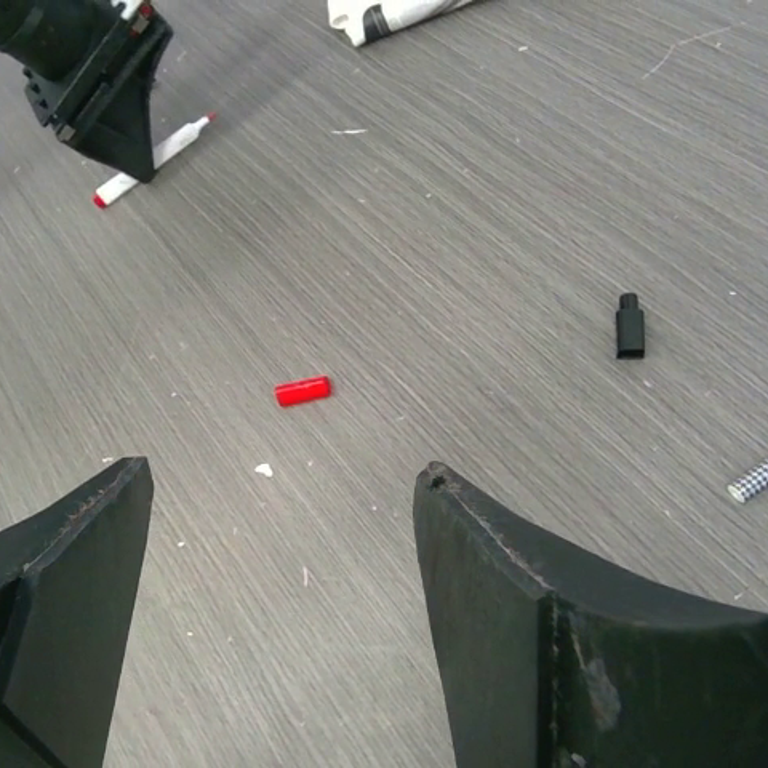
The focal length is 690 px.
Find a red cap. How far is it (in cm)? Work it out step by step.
Location: (303, 392)
Opposite edges: (275, 398), (328, 384)
Size in the image = √((328 − 275)² + (398 − 384)²) = 55 px
Actual size ≈ 3.1 cm
Distance = focal length × actual size ÷ size in the image = 690 × 3.1 ÷ 55 = 38.9 cm
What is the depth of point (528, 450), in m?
0.35
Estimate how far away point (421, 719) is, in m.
0.32
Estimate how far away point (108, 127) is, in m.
0.46
